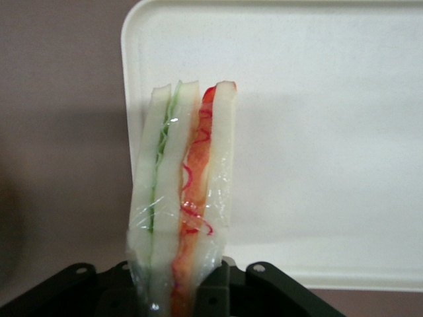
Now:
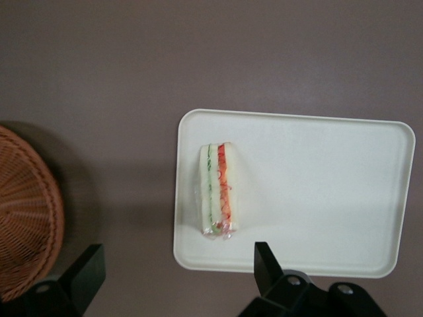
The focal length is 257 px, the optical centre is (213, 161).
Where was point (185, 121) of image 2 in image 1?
[133, 26]
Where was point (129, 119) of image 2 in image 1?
[28, 29]
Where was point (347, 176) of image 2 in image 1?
out of view
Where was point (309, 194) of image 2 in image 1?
[373, 160]
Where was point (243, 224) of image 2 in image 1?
[253, 213]
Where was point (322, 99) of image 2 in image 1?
out of view
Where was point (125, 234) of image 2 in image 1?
[62, 232]
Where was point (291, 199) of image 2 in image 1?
[340, 170]
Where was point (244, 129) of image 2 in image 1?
[253, 37]
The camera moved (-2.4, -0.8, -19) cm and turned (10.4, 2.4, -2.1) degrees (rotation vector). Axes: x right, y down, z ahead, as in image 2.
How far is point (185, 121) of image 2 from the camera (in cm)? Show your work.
Same point in image 1: (133, 26)
Lens distortion: small
Without the rotation = (133, 26) rotated by (-10.4, -2.4, 2.1) degrees = (131, 77)
Parallax in x = 131 - 185 = -54 px
Pixels from centre = 131 - 213 = -82 px
Depth = (focal length * move right - pixels from centre * move ahead) / parallax = (257 * (-2.4) - (-82) * (-19)) / (-54) = (-616.8 - 1558) / (-54) = -2174.8 / (-54) = 40.3 cm
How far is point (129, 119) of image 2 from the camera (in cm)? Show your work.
Same point in image 1: (28, 29)
Lens distortion: small
Without the rotation = (28, 29) rotated by (-10.4, -2.4, 2.1) degrees = (30, 74)
Parallax in x = 30 - 129 = -99 px
Pixels from centre = 30 - 213 = -183 px
Depth = (focal length * move right - pixels from centre * move ahead) / parallax = (257 * (-2.4) - (-183) * (-19)) / (-99) = (-616.8 - 3477) / (-99) = -4093.8 / (-99) = 41.4 cm
